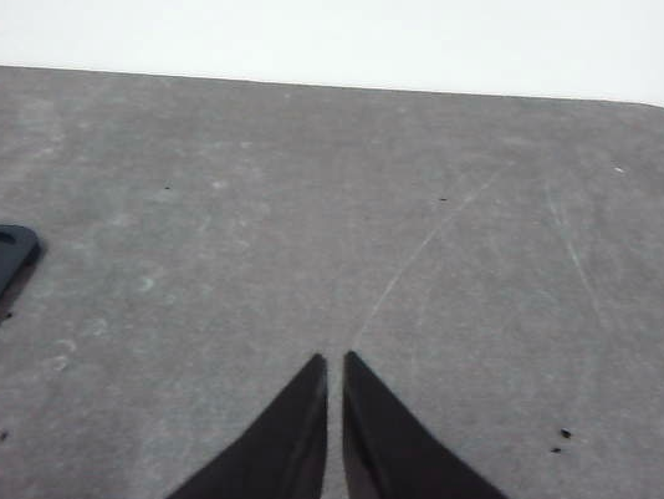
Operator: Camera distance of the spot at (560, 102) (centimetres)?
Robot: 73.7 centimetres
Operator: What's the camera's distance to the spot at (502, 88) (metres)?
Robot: 0.721 metres
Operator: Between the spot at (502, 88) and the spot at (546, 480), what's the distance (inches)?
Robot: 22.6 inches
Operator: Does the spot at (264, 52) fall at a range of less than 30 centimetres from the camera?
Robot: no
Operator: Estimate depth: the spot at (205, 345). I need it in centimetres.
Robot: 30.6 centimetres
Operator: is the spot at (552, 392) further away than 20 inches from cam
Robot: no
